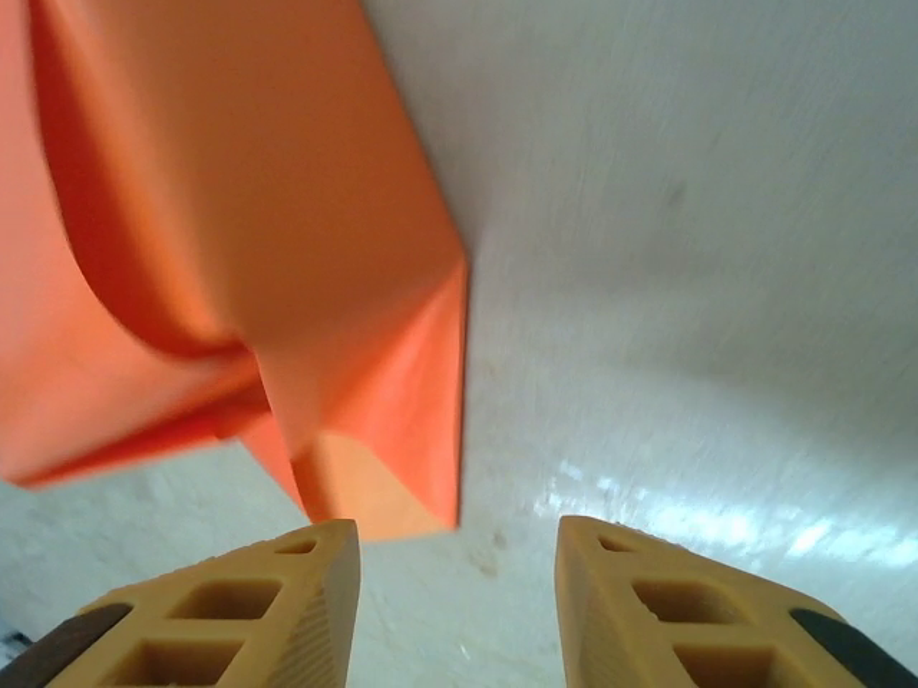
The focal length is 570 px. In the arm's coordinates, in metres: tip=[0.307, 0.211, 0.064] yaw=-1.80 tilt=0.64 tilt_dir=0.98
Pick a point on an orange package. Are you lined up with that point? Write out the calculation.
Orange package: at (234, 257)
Where the gripper would land if lowered straight down: (586, 438)
Gap right in the image: about -0.038 m
Gap up in the image: about 0.045 m
Image right, in the arm's axes = (cos(yaw), sin(yaw)) = (cos(-1.80), sin(-1.80)) = (-0.227, -0.974)
Image up, in the arm's axes = (-sin(yaw), cos(yaw)) = (0.974, -0.227)
Move = gap right * image right + gap up * image up = -0.038 * (-0.227, -0.974) + 0.045 * (0.974, -0.227) = (0.052, 0.027) m
Target = tip + move = (0.307, 0.211) + (0.052, 0.027) = (0.359, 0.238) m
Distance to move = sqrt(0.052^2 + 0.027^2) = 0.059 m
Lined up (within 0.02 m)? 0.059 >= 0.02, so no
